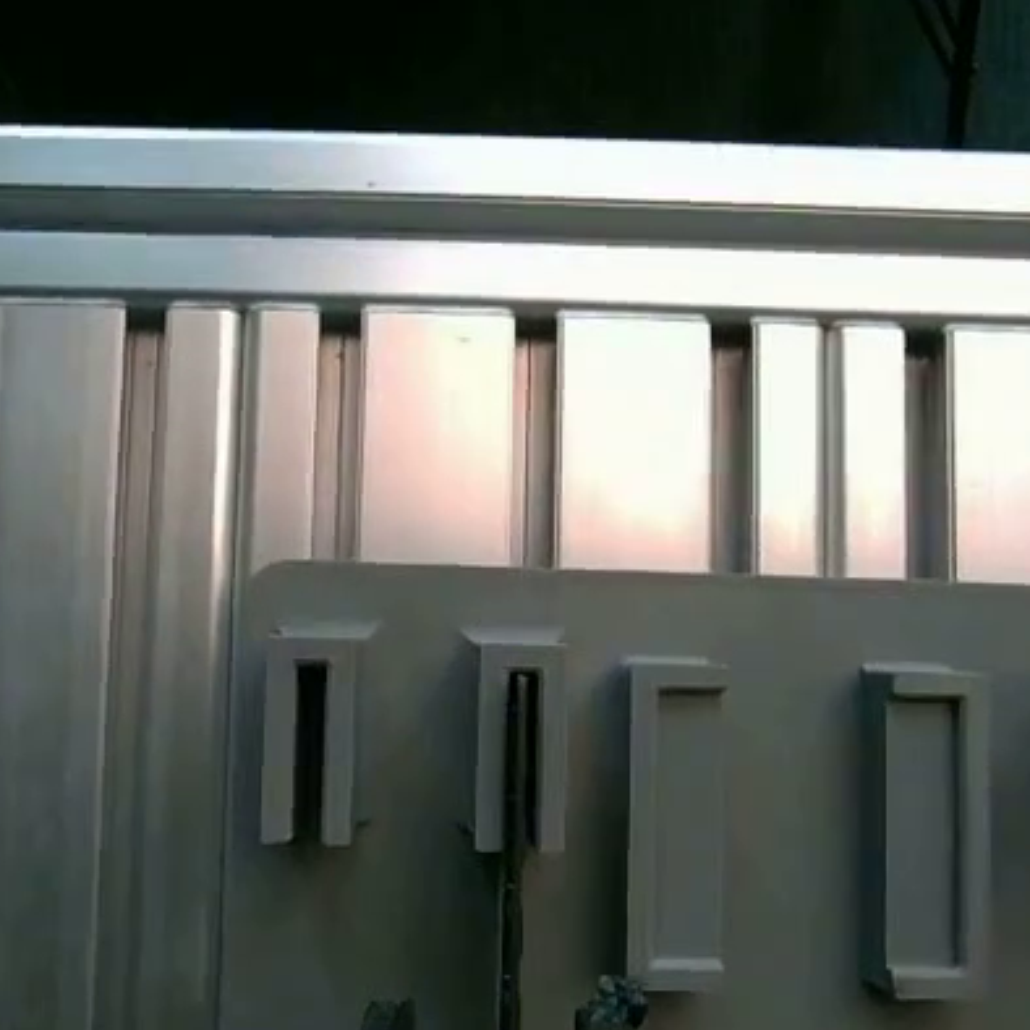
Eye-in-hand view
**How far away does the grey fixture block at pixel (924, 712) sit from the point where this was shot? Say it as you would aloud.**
Nineteen centimetres.

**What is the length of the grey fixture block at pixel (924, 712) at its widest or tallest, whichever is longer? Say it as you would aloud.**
Six centimetres.

